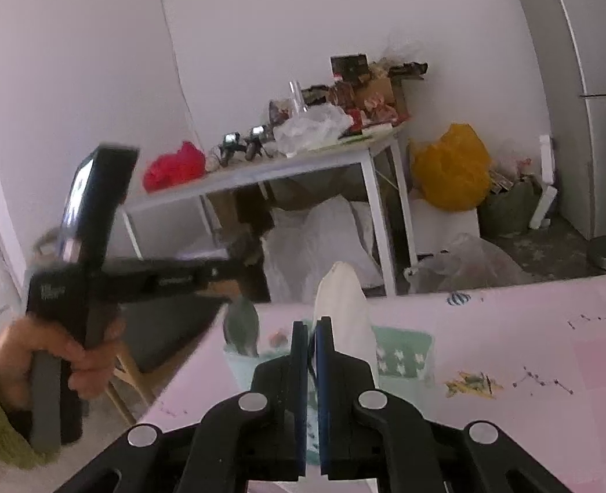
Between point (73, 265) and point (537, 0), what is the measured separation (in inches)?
84.41

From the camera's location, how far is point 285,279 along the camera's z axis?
1.65 m

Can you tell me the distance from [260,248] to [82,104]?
148.6 centimetres

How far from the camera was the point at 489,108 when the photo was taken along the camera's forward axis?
70.76 inches

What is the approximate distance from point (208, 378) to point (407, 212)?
1.24 metres

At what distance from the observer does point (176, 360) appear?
784 mm

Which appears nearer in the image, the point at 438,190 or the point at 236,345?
the point at 236,345

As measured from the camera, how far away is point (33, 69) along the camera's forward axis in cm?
143.5

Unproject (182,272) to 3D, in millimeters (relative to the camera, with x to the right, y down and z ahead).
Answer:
(-74, 16, 211)

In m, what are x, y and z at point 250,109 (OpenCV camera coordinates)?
(-0.373, -0.971, 2.387)

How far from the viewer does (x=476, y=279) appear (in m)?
1.27

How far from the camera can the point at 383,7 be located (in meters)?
1.81

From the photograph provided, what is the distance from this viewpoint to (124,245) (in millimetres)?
2015

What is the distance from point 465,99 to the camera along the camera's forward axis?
6.012ft

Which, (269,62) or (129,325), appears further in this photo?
(269,62)

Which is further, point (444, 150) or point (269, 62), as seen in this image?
point (269, 62)

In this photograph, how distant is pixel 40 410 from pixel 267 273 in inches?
57.75

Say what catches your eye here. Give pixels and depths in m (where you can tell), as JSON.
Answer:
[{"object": "basket", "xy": [403, 346], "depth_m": 0.281}, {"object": "metal spoon", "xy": [243, 323], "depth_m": 0.330}, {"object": "white scoop", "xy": [342, 309]}]
